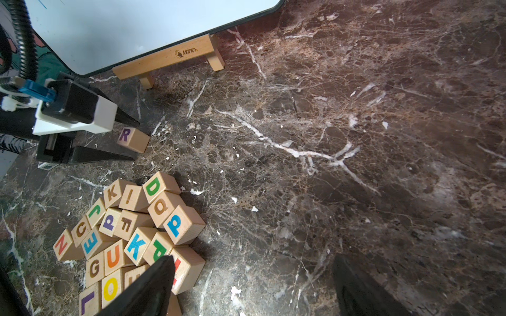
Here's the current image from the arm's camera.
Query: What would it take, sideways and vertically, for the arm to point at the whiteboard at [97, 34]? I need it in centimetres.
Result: Needs 24.8 cm to the left and 13.2 cm up to point at the whiteboard at [97, 34].
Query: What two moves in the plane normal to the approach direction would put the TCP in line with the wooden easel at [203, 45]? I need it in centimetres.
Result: Shift 7.0 cm to the left and 11.4 cm up.
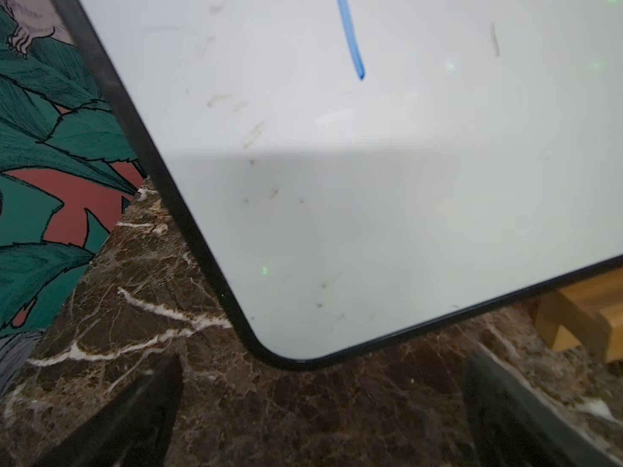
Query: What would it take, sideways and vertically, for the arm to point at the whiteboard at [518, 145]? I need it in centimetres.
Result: Needs 6.0 cm to the right and 6.4 cm up to point at the whiteboard at [518, 145].
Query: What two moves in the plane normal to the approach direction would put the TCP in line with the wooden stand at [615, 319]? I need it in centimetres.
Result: Shift 9.6 cm to the right and 1.6 cm up.
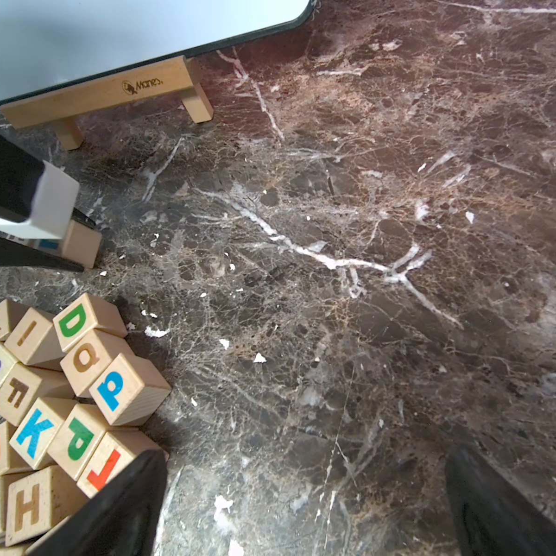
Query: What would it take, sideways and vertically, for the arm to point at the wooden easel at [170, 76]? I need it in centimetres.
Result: Needs 10.8 cm to the left and 11.7 cm up to point at the wooden easel at [170, 76].
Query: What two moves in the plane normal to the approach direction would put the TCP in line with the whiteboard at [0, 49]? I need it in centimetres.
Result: Shift 26.2 cm to the left and 13.9 cm up.
